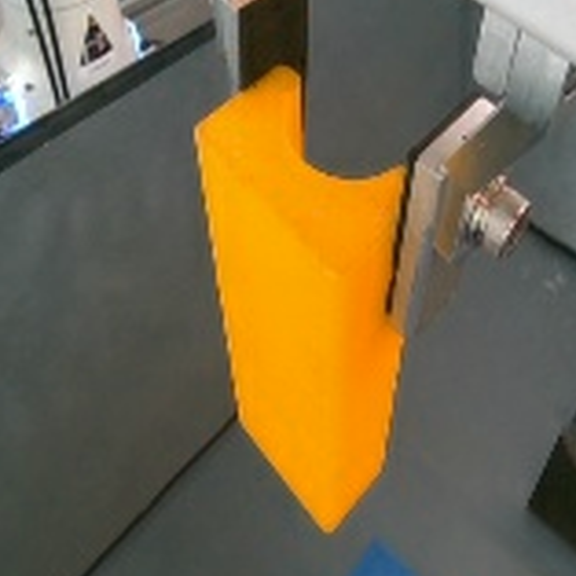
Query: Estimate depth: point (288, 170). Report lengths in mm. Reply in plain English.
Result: Around 128 mm.
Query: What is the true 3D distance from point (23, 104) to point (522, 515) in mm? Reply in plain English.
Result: Around 545 mm, point to point.
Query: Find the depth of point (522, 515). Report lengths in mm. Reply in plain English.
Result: Approximately 430 mm.
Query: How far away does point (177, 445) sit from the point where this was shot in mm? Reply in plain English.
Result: 447 mm from the camera.
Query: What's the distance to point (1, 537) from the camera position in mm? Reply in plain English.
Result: That's 377 mm.
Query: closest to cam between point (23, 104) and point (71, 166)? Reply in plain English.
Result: Looks like point (71, 166).
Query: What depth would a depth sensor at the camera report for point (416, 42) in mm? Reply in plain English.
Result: Around 612 mm.
